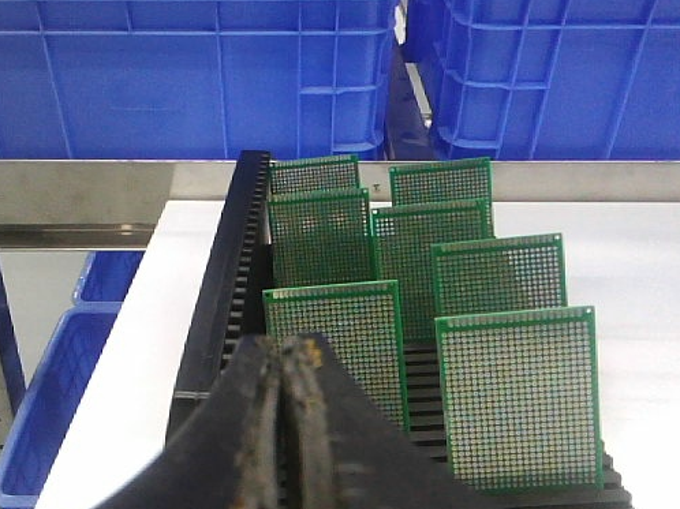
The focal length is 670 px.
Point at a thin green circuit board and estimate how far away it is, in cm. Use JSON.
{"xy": [518, 369], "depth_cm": 26.9}
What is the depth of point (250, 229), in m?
0.348
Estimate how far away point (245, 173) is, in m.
0.417
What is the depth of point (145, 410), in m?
0.367
